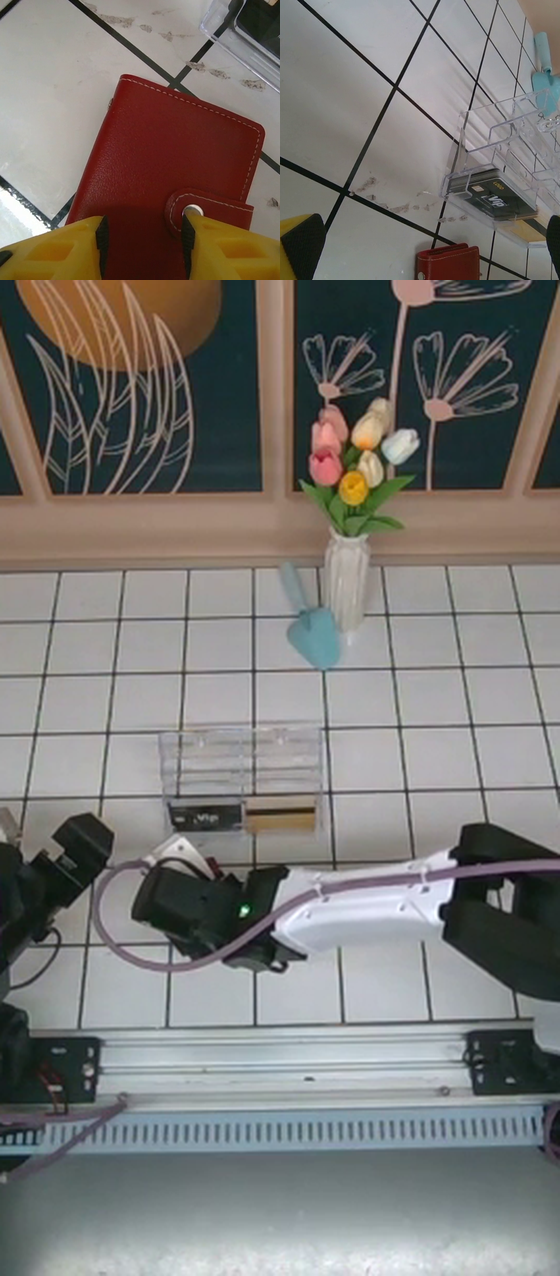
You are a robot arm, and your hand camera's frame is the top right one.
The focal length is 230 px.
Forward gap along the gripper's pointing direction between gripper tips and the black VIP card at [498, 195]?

11.2 centimeters

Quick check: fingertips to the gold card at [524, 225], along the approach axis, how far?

13.1 centimeters

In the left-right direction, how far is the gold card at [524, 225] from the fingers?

10.6 centimeters to the right

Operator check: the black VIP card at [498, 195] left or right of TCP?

Right

